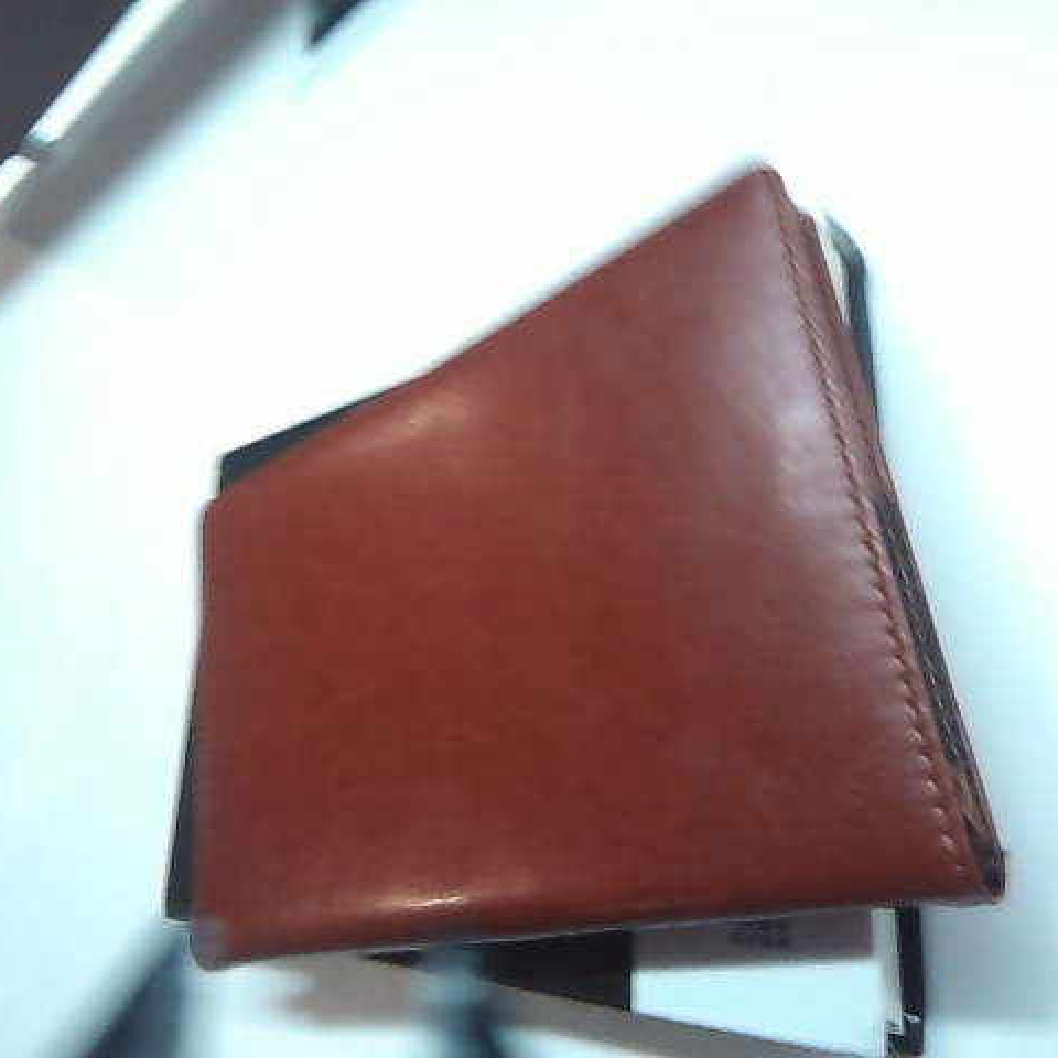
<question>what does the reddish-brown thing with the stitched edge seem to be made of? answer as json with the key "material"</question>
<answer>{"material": "leather"}</answer>
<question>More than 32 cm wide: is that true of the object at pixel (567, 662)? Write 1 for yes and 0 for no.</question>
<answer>0</answer>
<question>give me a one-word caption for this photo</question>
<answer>wallet</answer>
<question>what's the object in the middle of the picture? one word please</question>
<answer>wallet</answer>
